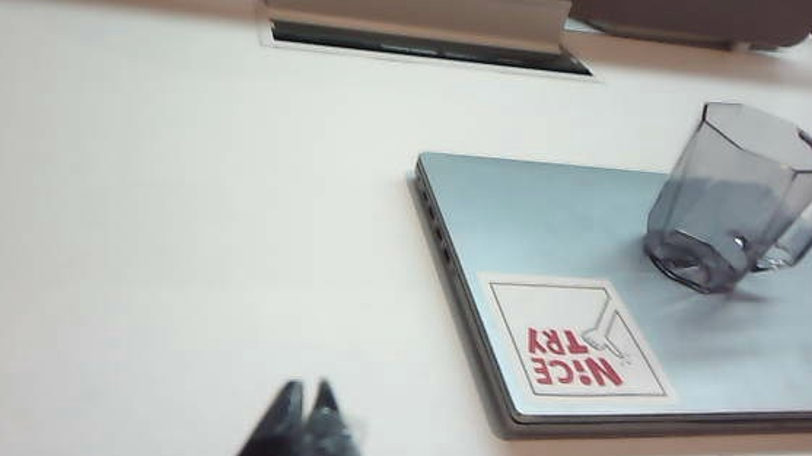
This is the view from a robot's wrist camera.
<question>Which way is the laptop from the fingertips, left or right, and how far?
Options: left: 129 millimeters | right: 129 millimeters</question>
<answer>right: 129 millimeters</answer>
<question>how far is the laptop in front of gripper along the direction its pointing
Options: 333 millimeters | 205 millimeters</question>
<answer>205 millimeters</answer>
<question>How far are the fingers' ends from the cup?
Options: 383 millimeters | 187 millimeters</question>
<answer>383 millimeters</answer>
